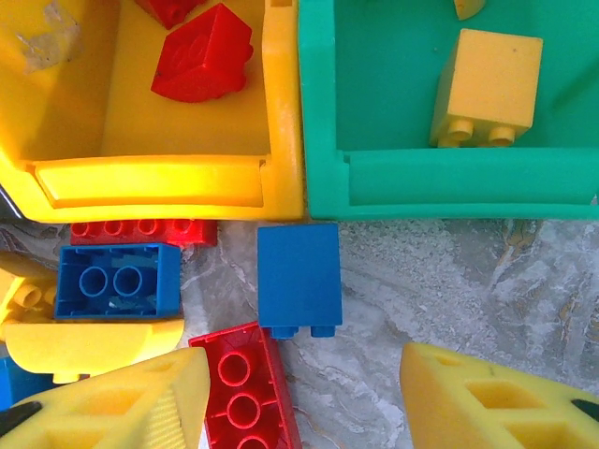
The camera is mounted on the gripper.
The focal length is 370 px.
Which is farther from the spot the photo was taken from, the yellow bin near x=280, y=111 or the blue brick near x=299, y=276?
The blue brick.
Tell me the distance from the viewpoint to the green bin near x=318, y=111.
Roughly 114 mm.
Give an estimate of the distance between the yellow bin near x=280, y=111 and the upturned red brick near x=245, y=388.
Roughly 107 mm.
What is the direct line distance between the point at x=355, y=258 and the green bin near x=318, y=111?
Roughly 78 mm.
